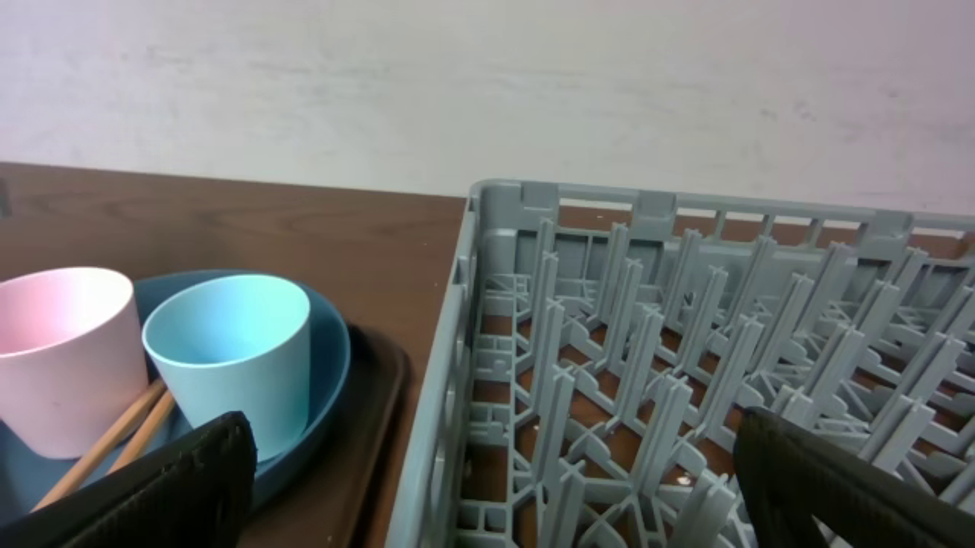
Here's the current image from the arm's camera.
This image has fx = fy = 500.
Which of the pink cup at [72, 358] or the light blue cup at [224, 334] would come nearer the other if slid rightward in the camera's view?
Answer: the pink cup
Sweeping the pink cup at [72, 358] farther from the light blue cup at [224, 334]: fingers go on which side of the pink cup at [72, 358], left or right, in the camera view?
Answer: right
